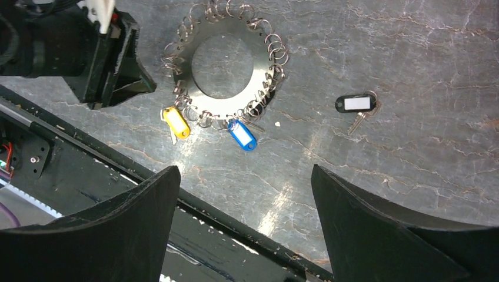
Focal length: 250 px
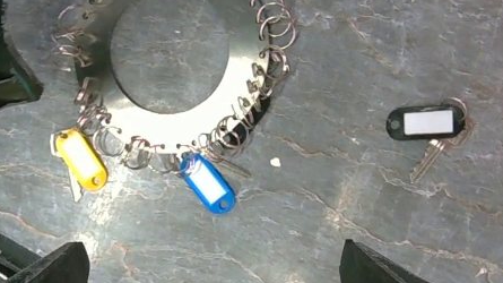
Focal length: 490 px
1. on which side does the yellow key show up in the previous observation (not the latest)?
Left
